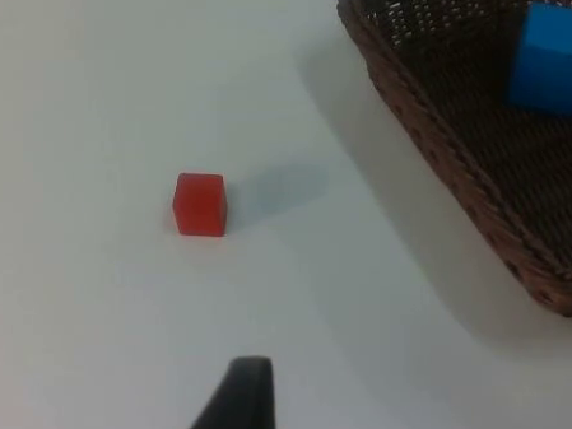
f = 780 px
Where in the image do you see the large blue block, and how far from the camera (in centimetres)? (x=557, y=57), 50 cm
Point to the brown wicker basket. (x=442, y=149)
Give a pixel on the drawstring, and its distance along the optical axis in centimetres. This photo doesn't show any drawstring.
What's the depth to point (x=508, y=122)? A rough figure will do. Answer in a sentence. Point (x=508, y=122) sits about 54 cm away.
Distance from camera: which is greater, point (x=412, y=57) or the small red block? Answer in a sentence. Point (x=412, y=57) is deeper.
Determine whether point (x=101, y=180) is located at a distance greater than 20 cm from the camera. yes
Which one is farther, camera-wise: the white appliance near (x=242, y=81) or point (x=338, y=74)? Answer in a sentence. I'd need a view that shows the white appliance, and this one doesn't.
